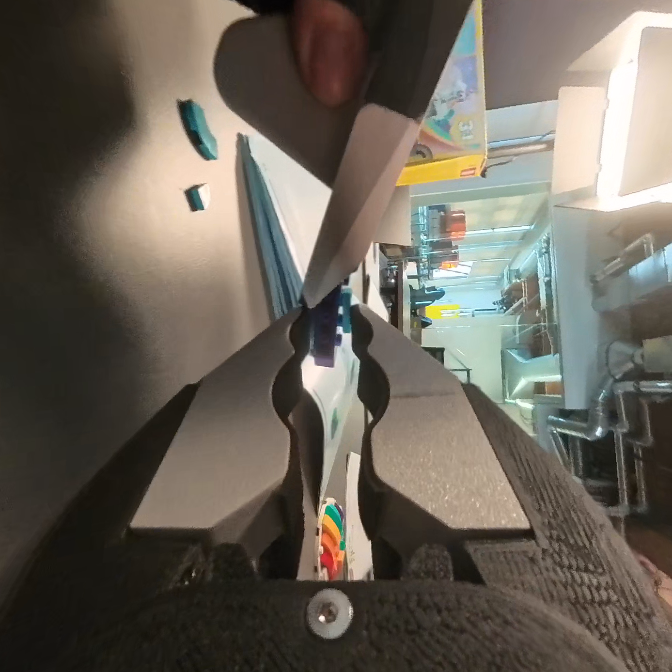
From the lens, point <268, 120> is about 11 centimeters away.
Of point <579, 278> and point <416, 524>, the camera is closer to point <416, 524>.
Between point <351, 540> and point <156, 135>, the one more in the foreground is point <156, 135>.
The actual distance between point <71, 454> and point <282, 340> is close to 6 centimeters.
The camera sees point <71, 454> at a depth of 9 centimeters.
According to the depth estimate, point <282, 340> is 11 centimeters from the camera.
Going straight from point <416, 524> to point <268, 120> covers 11 centimeters.
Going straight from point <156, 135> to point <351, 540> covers 37 centimeters.
